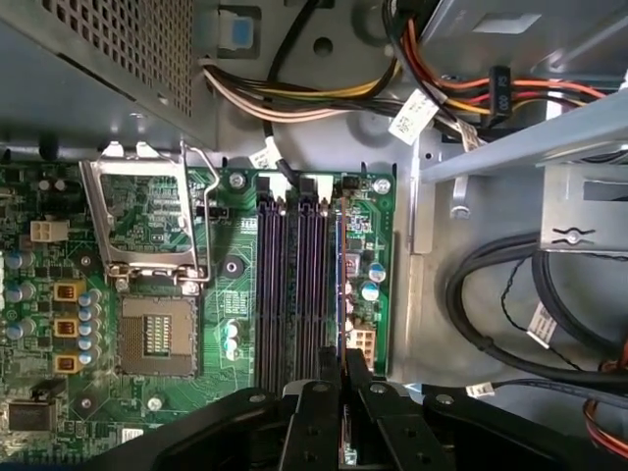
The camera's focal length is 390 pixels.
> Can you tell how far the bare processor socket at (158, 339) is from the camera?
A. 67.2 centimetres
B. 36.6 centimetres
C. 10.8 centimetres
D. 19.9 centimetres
D.
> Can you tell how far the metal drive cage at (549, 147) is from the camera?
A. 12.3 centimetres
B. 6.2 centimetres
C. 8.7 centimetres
C.
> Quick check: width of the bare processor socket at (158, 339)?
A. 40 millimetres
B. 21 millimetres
A.
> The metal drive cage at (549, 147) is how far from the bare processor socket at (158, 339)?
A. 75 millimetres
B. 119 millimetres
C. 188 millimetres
C.
